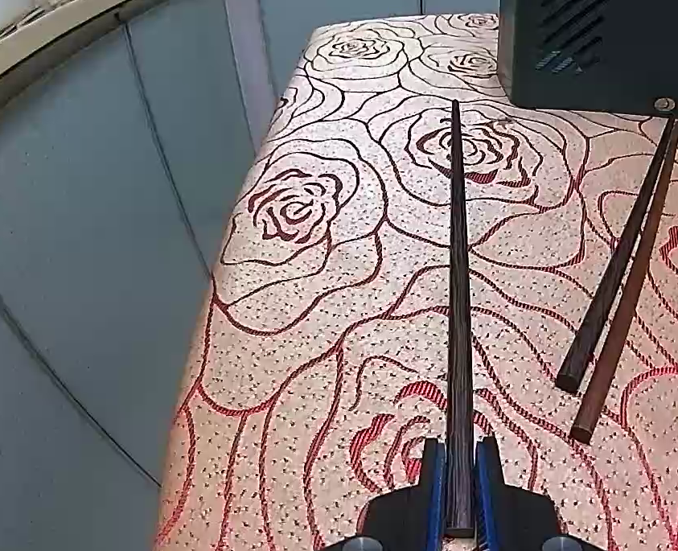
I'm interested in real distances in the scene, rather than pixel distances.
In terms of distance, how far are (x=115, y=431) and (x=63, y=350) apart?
0.508 feet

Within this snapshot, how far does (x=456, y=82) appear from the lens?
0.323 m

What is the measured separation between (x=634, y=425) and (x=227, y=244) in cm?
17.4

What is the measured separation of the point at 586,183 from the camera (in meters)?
0.212

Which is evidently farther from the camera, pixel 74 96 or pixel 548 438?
pixel 74 96

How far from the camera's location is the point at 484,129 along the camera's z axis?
10.27 inches

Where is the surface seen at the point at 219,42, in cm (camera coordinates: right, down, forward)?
(-29.3, -52.5, 101.9)

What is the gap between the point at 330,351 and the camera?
159 mm

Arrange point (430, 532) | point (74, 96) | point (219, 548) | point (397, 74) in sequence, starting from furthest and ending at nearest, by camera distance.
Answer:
point (74, 96) > point (397, 74) > point (219, 548) > point (430, 532)

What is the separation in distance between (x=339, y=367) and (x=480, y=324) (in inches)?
1.90

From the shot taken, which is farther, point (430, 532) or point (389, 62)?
point (389, 62)

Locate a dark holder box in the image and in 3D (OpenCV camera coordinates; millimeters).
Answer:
[647,17], at (170, -163, 225)

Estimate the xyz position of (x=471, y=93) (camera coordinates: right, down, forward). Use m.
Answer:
(0.083, -0.123, 0.307)

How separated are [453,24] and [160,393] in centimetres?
68.2

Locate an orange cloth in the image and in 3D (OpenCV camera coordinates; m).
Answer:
[325,282], at (-0.005, 0.003, 0.184)

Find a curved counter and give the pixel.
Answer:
(51, 17)

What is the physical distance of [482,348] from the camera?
0.491 feet

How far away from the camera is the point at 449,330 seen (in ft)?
0.513

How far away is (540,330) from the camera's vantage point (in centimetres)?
15.1

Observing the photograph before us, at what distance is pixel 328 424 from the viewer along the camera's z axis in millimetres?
138
